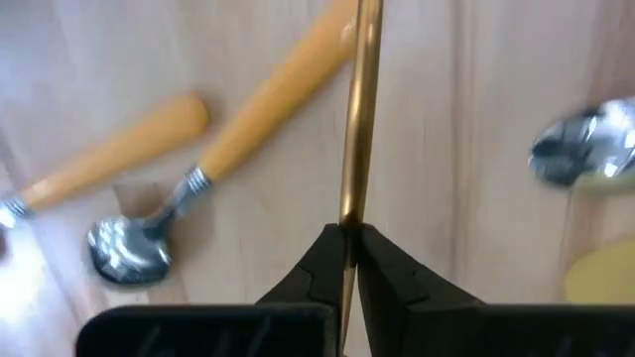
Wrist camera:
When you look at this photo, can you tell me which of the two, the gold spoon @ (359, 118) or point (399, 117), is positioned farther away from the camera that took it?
Point (399, 117).

